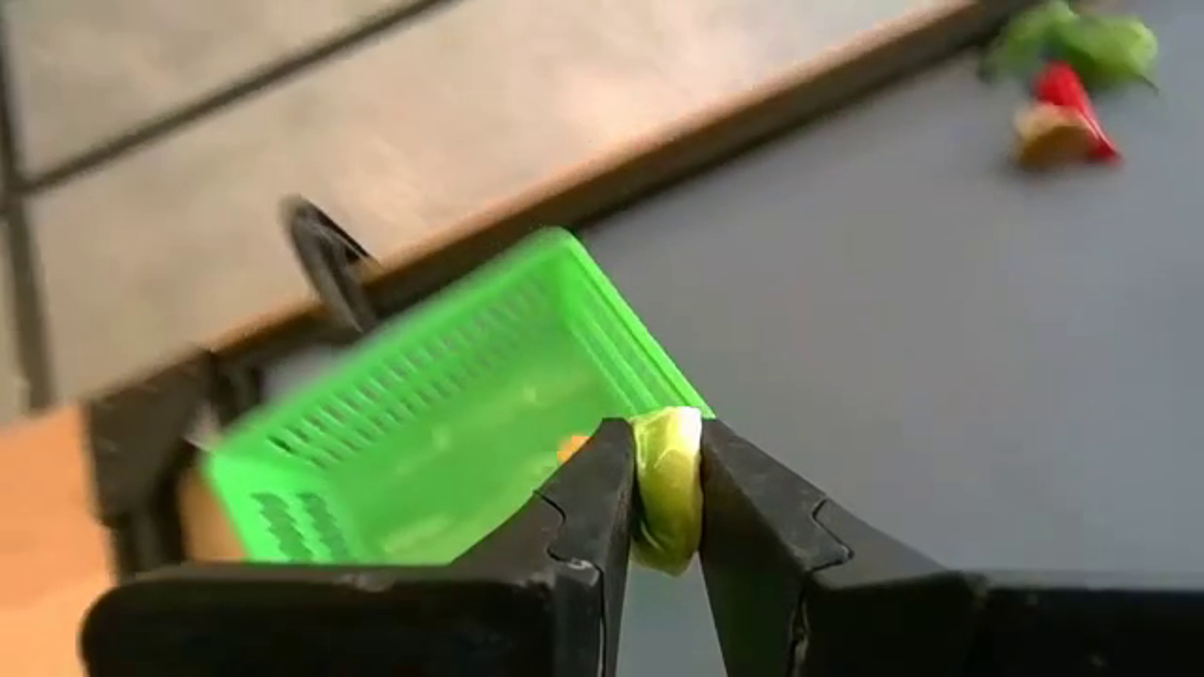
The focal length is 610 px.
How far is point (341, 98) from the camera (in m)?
1.26
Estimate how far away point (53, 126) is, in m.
1.37
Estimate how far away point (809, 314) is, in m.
0.29
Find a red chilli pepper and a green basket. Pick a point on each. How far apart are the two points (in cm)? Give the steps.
Red chilli pepper: pixel (1060, 91), depth ~ 28.6 cm
Green basket: pixel (386, 467), depth ~ 26.4 cm
Difference across the image ~ 35.6 cm
Depth difference = 28.6 - 26.4 = 2.2 cm
Total distance = sqrt(difference across the image**2 + depth difference**2) = sqrt(35.6**2 + 2.2**2) = 35.7 cm
